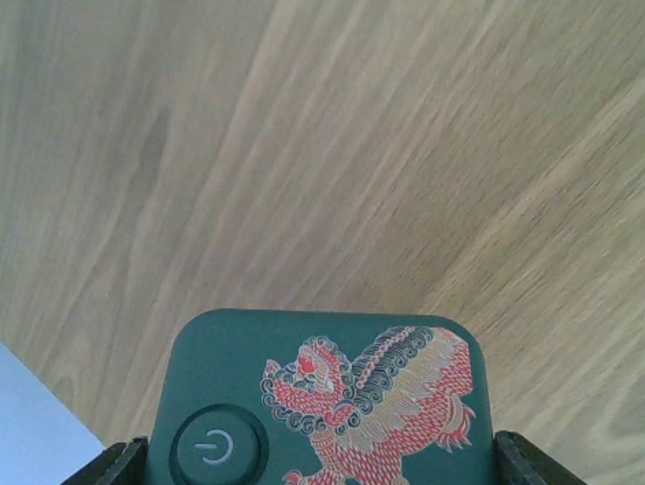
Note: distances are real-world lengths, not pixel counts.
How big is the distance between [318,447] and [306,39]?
10.8 cm

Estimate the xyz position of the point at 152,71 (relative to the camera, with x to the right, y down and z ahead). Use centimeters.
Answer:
(-5.4, -5.4, 17.3)

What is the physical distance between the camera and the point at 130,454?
8.6 centimetres

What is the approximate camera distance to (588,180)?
12.5 cm

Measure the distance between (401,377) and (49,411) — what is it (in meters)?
0.27

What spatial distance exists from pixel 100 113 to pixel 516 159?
0.453ft

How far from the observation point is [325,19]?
0.471 feet

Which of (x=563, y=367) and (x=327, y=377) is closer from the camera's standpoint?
(x=327, y=377)

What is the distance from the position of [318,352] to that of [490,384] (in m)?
0.08

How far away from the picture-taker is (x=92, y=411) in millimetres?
239

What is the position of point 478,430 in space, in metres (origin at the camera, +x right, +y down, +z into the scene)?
(0.025, 0.030, 0.084)

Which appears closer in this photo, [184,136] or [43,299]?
[184,136]

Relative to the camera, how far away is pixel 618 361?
0.13m

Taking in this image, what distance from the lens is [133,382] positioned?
0.722ft

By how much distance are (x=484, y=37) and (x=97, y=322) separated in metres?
0.18

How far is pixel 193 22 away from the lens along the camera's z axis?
16.1 cm

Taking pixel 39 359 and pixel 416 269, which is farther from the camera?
pixel 39 359

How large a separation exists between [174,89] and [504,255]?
111mm

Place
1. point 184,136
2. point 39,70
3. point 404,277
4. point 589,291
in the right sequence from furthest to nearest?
point 39,70
point 184,136
point 404,277
point 589,291

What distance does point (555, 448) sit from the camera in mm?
145

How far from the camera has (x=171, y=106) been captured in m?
0.17

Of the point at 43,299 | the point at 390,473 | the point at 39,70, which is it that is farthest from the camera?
the point at 43,299

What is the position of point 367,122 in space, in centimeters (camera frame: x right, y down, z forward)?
(1.2, -3.2, 14.5)
